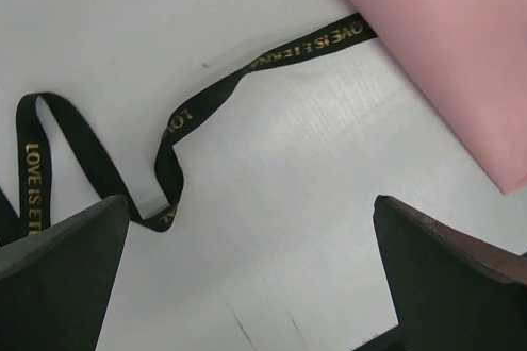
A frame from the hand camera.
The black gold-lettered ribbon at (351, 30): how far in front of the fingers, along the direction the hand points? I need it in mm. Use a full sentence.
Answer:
In the pointing direction, the distance still to close between the jaws and the black gold-lettered ribbon at (351, 30) is 210 mm.
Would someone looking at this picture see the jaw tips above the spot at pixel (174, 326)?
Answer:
Yes.
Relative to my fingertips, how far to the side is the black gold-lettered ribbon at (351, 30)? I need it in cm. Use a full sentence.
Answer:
The TCP must translate sideways to align with the black gold-lettered ribbon at (351, 30), by 8.1 cm to the right.
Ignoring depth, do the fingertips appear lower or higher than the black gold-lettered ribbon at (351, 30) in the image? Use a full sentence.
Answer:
The fingertips are lower in the image.
